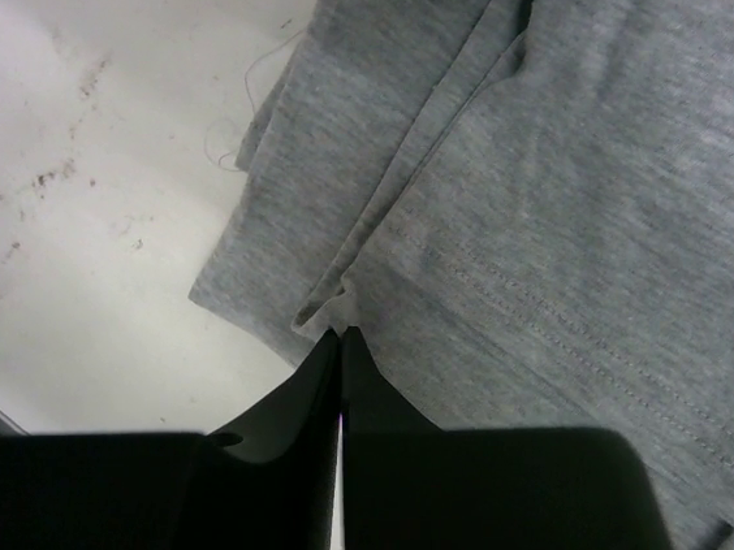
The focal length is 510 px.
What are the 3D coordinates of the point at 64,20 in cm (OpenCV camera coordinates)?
(-11.5, -9.7, 19.1)

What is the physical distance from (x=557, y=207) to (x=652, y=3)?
5.6 centimetres

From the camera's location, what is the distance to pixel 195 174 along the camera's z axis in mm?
185

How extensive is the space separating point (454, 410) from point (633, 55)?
11.0 centimetres

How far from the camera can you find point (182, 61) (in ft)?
0.588

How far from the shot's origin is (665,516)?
141mm

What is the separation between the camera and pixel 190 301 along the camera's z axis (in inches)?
7.70

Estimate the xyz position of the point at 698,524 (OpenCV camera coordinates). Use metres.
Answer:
(0.090, 0.068, 0.139)

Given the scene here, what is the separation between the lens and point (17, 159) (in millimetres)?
209

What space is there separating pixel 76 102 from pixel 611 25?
0.188 metres

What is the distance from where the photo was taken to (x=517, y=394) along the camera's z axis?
15.0cm

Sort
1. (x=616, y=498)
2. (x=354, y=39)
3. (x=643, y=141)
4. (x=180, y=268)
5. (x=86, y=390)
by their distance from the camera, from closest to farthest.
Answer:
(x=616, y=498), (x=643, y=141), (x=354, y=39), (x=180, y=268), (x=86, y=390)

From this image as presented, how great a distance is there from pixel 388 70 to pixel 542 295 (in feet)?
0.262

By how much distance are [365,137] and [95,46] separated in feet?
0.375

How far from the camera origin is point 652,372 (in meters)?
0.137

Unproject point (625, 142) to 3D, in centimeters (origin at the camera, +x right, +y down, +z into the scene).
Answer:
(6.8, -3.5, 13.5)

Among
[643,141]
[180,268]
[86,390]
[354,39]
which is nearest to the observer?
[643,141]

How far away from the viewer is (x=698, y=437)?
0.135 metres

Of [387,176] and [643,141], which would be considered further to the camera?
[387,176]

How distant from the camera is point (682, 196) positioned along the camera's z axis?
132 mm

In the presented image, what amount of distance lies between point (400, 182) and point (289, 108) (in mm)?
43

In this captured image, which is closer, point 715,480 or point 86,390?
point 715,480
